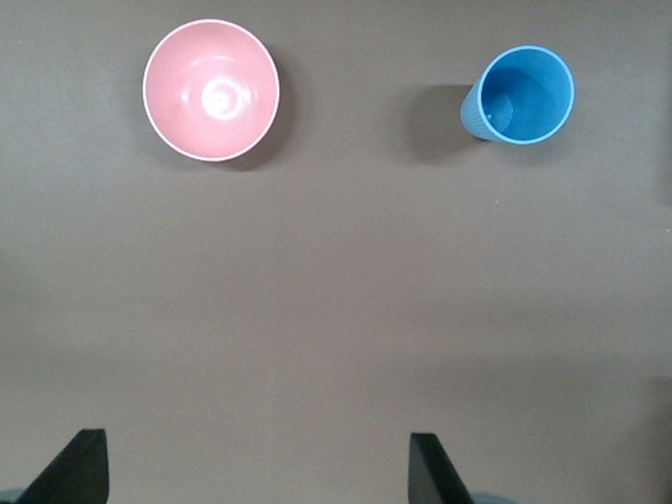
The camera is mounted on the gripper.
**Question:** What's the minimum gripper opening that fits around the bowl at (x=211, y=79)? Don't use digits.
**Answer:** One hundred thirty-five millimetres.

